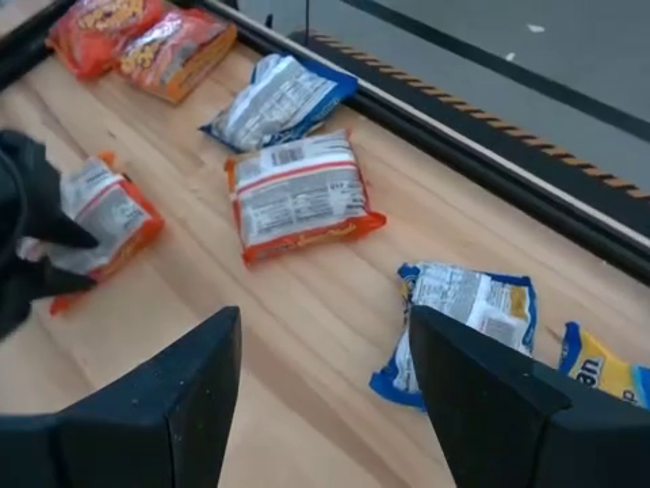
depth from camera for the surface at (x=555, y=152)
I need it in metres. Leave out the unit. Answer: 1.392
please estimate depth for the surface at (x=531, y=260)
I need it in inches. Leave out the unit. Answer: 15.6
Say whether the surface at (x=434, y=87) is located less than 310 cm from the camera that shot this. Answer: yep
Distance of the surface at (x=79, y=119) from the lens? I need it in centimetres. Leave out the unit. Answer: 53.3
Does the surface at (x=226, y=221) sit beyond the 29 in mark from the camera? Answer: nope
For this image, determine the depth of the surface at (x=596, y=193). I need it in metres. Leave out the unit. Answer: 1.313
